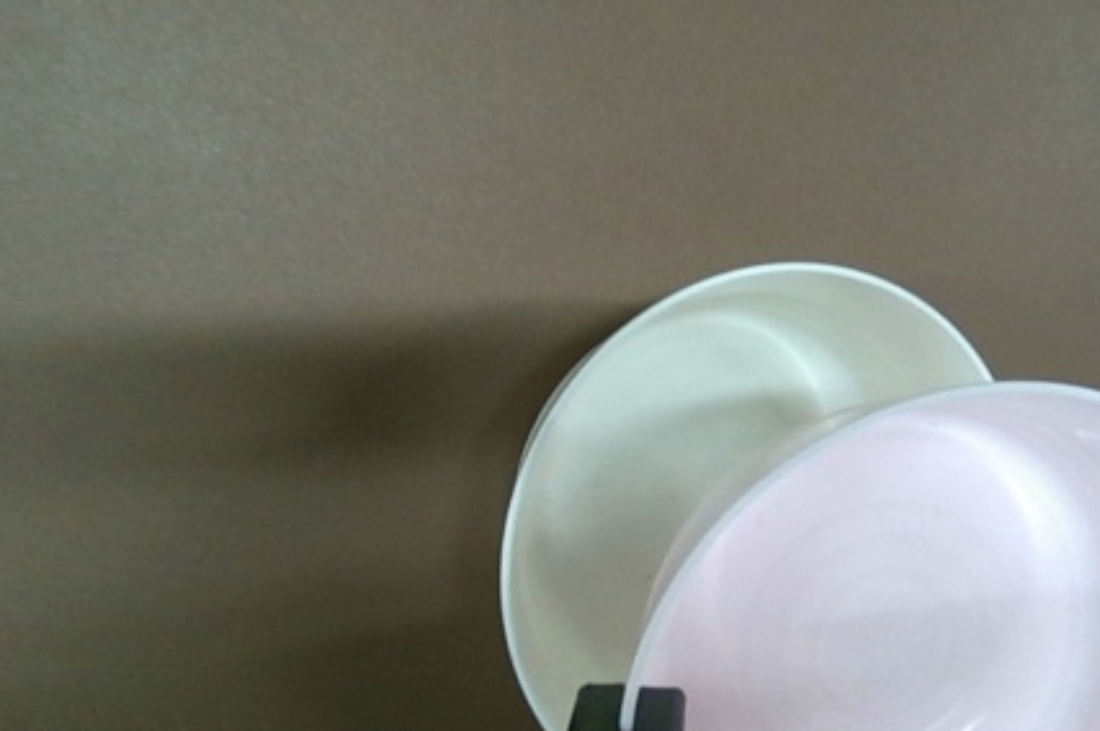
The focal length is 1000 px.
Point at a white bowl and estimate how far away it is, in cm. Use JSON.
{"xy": [645, 477], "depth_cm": 24.0}
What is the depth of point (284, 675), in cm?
21.6
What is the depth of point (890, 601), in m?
0.190
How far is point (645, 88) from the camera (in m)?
0.228
